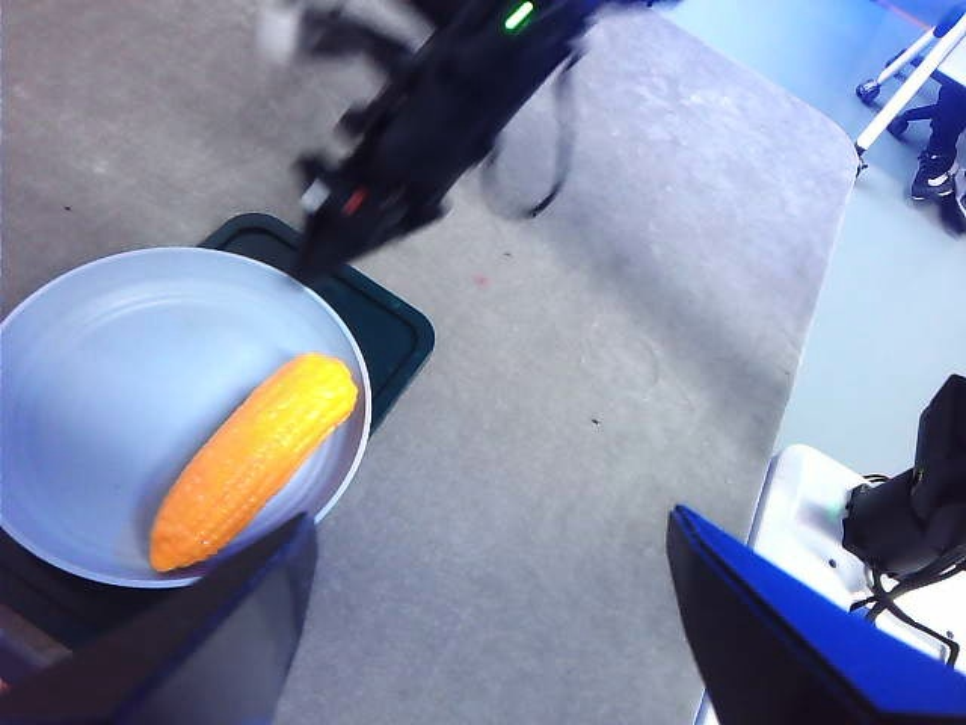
What side-to-side motion aligns the claw with the corn at pixel (258, 456) (cm)? Tell me briefly.
Looks like 12.5 centimeters left.
What is the depth value of the corn at pixel (258, 456) (cm)? Answer in a sentence.
It's about 36.1 centimeters away.
